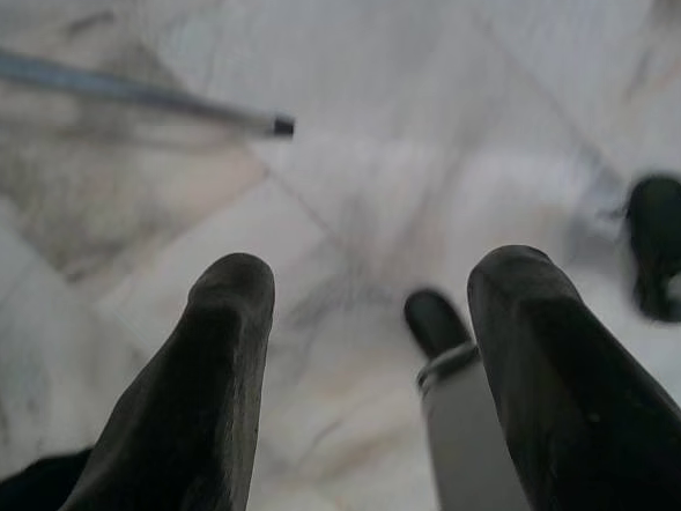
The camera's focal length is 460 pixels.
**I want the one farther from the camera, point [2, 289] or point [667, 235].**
point [2, 289]

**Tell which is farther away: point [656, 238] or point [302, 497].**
point [302, 497]

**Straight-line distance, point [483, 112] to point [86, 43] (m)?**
approx. 0.52 m

